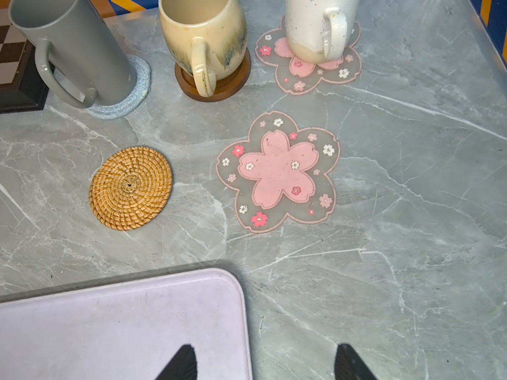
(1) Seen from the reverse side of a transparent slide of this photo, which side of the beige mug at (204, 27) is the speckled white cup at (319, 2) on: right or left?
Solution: left
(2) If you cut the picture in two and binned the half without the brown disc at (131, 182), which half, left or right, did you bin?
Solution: right
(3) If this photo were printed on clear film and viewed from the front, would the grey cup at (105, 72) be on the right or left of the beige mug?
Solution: left
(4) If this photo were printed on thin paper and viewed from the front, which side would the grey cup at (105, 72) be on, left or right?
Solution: left
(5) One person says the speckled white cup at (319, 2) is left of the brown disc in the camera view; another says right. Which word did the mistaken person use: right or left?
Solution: left
